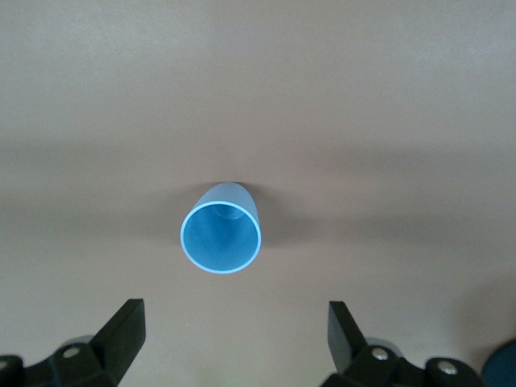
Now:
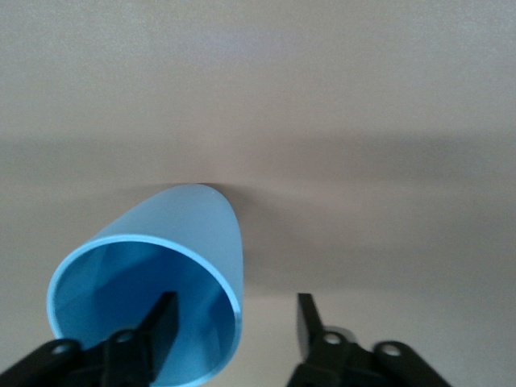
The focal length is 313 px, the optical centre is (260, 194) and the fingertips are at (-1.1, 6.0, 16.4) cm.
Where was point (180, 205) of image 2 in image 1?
[231, 193]
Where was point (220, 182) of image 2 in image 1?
[246, 181]
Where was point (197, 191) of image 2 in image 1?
[234, 186]
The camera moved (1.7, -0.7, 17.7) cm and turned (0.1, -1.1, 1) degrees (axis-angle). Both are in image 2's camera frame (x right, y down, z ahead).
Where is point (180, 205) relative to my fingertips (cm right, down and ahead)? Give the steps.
In image 1: (231, 193)
Lens distortion: small
Without the rotation = (231, 193) rotated by (-0.1, 1.1, -1) degrees = (237, 194)
Disparity in x = 237 - 180 = 57 px
Pixels from centre = 237 - 260 = -23 px
Depth = (focal length * move right - pixels from centre * move ahead) / disparity = (313 * 1.7 - (-23) * 17.7) / 57 = (532.1 - (-407.1)) / 57 = 939.2 / 57 = 16.5 cm
Right of the camera = (x - centre x) * depth / focal length = (180 - 260) * 16.5 / 313 = -4.2 cm
Down from the camera = (y - centre y) * depth / focal length = (205 - 194) * 16.5 / 313 = 0.6 cm
From the fingertips = (right, down, depth) - fingertips = (-4.2, 0.6, 16.5) - (-1.1, 6.0, 16.4) = (-3.1, -5.4, 0.1) cm
Between the fingers? no
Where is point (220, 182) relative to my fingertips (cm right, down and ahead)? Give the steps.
In image 1: (246, 181)
Lens distortion: small
Without the rotation = (246, 181) rotated by (-0.1, 1.1, -1) degrees = (252, 182)
Disparity in x = 252 - 220 = 32 px
Pixels from centre = 252 - 260 = -8 px
Depth = (focal length * move right - pixels from centre * move ahead) / disparity = (313 * 1.7 - (-8) * 17.7) / 32 = (532.1 - (-141.6)) / 32 = 673.7 / 32 = 21.1 cm
Right of the camera = (x - centre x) * depth / focal length = (220 - 260) * 21.1 / 313 = -2.7 cm
Down from the camera = (y - centre y) * depth / focal length = (182 - 194) * 21.1 / 313 = -0.8 cm
From the fingertips = (right, down, depth) - fingertips = (-2.7, -0.8, 21.1) - (-1.1, 6.0, 16.4) = (-1.6, -6.8, 4.7) cm
Between the fingers? no
